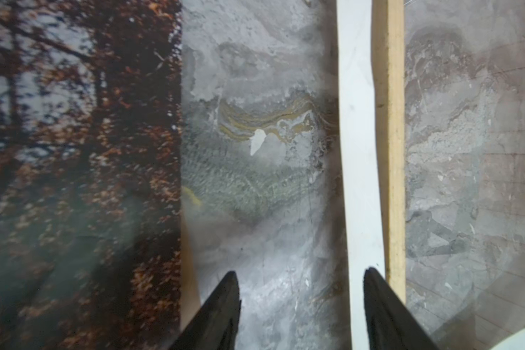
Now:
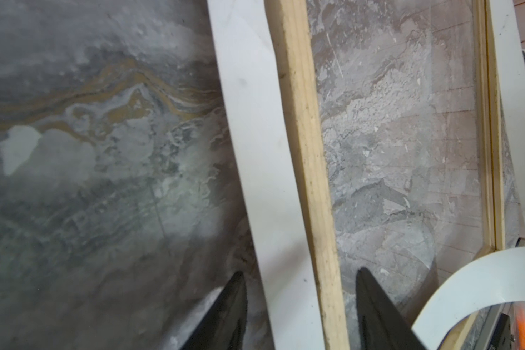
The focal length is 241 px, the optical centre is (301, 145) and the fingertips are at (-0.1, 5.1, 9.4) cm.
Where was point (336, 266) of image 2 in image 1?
[403, 262]
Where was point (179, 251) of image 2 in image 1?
[316, 222]
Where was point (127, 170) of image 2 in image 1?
[298, 162]
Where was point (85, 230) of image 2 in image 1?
[276, 195]
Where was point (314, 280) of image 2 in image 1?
[384, 266]
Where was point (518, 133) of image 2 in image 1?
out of view
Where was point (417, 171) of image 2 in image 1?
[483, 202]
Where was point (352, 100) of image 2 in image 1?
[433, 132]
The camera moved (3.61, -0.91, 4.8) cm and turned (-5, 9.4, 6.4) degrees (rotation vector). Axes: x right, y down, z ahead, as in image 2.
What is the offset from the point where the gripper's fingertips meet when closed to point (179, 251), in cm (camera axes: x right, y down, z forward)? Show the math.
In image 1: (316, 222)
Lens distortion: small
Corrected for the turn = (316, 222) rotated by (5, -9.4, -6.4) degrees = (284, 200)
Shift in x = 284 - 179 = 105 px
Pixels from centre = 284 - 301 = -17 px
Depth = (focal length * move right - pixels from centre * move ahead) / shift = (241 * 3.61 - (-17) * 4.8) / 105 = (870.01 - (-81.6)) / 105 = 951.61 / 105 = 9.1 cm
Right of the camera: about -4.6 cm
Down from the camera: about 3.8 cm
From the fingertips = (right, down, depth) - fingertips = (-4.6, 3.8, 9.1) - (-0.1, 5.1, 9.4) = (-4.5, -1.3, -0.3) cm
If I closed now, would that point be between the fingertips? maybe
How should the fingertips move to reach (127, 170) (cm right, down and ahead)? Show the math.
In image 1: (298, 162)
Lens distortion: small
Corrected for the turn = (298, 162) rotated by (5, -9.4, -6.4) degrees = (259, 143)
Shift in x = 259 - 127 = 132 px
Pixels from centre = 259 - 301 = -42 px
Depth = (focal length * move right - pixels from centre * move ahead) / shift = (241 * 3.61 - (-42) * 4.8) / 132 = (870.01 - (-201.6)) / 132 = 1071.61 / 132 = 8.1 cm
Right of the camera = (x - centre x) * depth / focal length = (127 - 301) * 8.1 / 241 = -5.8 cm
Down from the camera = (y - centre y) * depth / focal length = (170 - 145) * 8.1 / 241 = 0.8 cm
From the fingertips = (right, down, depth) - fingertips = (-5.8, 0.8, 8.1) - (-0.1, 5.1, 9.4) = (-5.7, -4.3, -1.3) cm
If I closed now, would that point be between the fingertips? no
